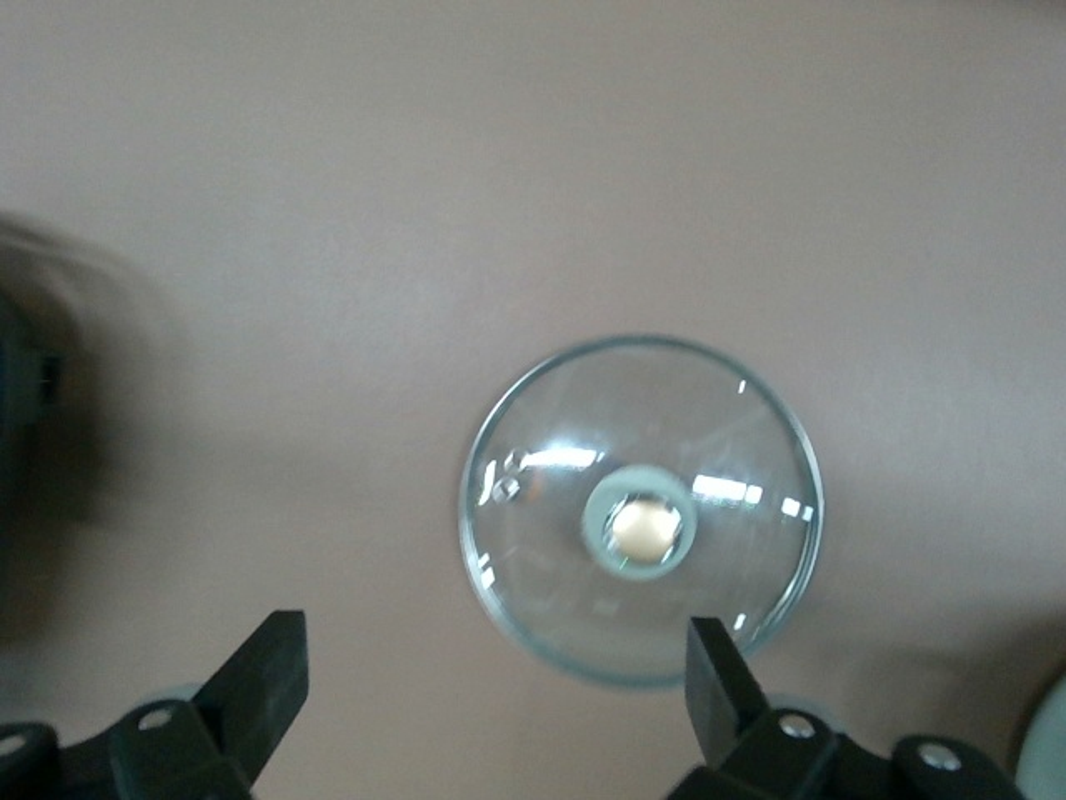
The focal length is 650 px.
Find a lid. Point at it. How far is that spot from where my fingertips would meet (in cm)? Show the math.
Where the fingertips would meet: at (497, 651), depth: about 16.4 cm
Lid: at (550, 432), depth: about 44.5 cm
Ahead = object depth - fingertip depth = 44.5 - 16.4 = 28.1 cm
Right of the fingertips: about 1.9 cm
Down from the fingertips: about -4.5 cm
Total distance = sqrt(ahead^2 + right^2 + down^2) = sqrt(28.1^2 + 1.9^2 + (-4.5)^2) = 28.5 cm
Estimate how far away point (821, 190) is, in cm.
43.0
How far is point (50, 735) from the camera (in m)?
0.100
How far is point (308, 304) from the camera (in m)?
0.454
